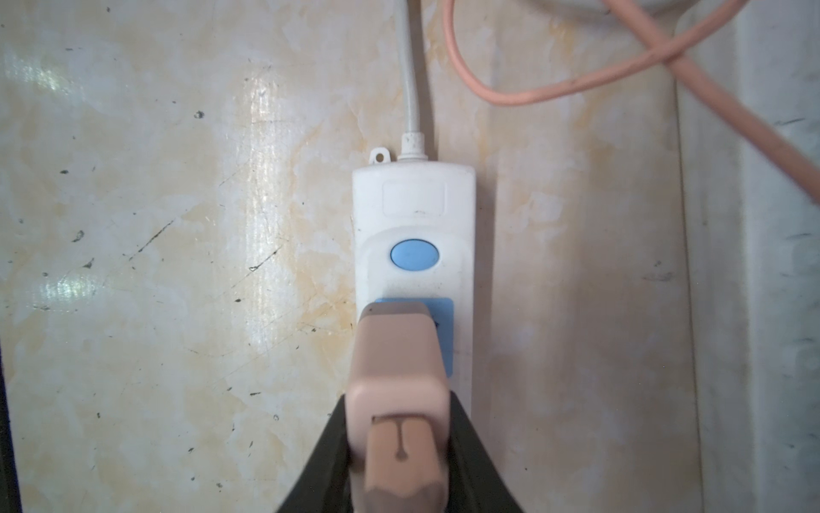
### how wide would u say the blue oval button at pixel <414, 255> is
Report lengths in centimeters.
1.2 centimeters.

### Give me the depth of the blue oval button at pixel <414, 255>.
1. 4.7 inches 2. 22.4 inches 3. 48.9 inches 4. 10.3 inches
1. 4.7 inches

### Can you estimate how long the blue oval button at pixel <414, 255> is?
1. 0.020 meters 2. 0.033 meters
1. 0.020 meters

